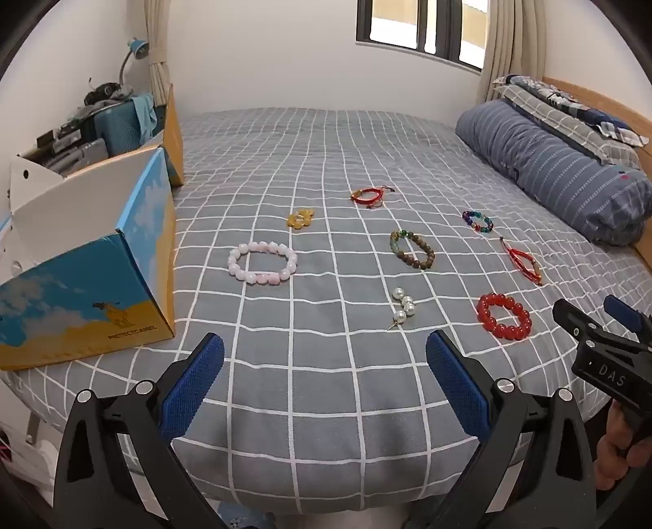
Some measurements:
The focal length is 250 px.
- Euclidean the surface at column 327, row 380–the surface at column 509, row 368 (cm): 16.6
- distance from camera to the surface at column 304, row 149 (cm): 67.5
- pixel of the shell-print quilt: No shell-print quilt in this image
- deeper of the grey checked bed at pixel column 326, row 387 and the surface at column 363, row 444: grey checked bed at pixel column 326, row 387
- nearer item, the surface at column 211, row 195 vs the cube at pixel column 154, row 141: No cube in this image
